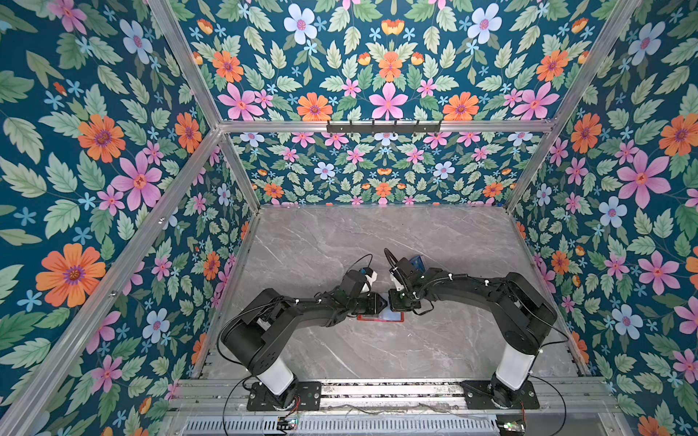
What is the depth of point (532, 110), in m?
0.921
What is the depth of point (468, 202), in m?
1.263
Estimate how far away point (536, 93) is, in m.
0.872
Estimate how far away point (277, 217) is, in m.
1.205
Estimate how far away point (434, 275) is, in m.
0.682
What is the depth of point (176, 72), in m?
0.779
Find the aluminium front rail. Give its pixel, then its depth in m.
(187, 400), 0.776 m
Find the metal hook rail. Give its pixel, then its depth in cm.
(417, 129), 93.5 cm
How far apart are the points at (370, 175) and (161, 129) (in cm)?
71.0
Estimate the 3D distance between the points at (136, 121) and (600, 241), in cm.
130.1
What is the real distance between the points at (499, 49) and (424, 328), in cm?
87.9
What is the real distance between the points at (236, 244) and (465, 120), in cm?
103.1
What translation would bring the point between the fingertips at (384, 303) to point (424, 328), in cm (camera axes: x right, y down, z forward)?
13.2, 7.8, -2.5
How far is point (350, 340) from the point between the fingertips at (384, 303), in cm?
16.3
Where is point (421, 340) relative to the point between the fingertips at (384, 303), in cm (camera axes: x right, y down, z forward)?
11.8, 10.9, -4.4
